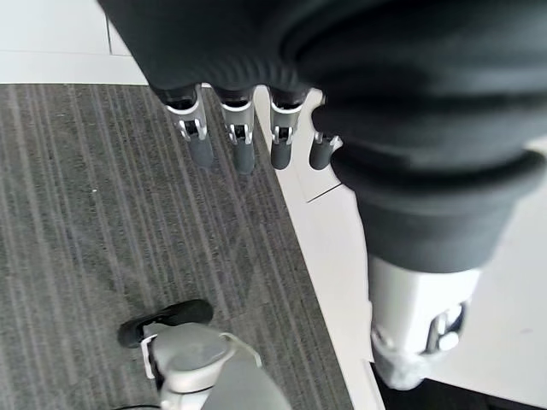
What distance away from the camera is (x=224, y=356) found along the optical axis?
0.283 metres

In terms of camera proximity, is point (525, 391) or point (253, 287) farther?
point (253, 287)

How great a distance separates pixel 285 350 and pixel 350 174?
0.683 m

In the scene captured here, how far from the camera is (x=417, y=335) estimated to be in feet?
0.247

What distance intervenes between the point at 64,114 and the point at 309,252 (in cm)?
65.9

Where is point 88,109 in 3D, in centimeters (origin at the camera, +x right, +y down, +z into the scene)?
(-42.4, -24.6, 59.8)

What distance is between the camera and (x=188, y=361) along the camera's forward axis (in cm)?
28.4

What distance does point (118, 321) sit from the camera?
1.735 ft

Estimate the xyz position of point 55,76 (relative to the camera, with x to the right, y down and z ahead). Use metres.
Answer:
(-0.476, -0.308, 0.570)

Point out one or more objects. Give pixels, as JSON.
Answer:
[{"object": "grey floor", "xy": [95, 214]}]

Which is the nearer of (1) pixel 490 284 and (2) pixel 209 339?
(2) pixel 209 339

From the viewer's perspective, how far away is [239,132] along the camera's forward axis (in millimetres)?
164

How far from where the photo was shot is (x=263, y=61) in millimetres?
67

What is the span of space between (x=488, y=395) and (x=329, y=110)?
0.570 m

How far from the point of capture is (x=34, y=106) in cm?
55.3

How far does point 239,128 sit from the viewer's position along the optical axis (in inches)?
6.39

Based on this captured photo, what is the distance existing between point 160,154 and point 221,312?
1.320ft

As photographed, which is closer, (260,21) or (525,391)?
(260,21)
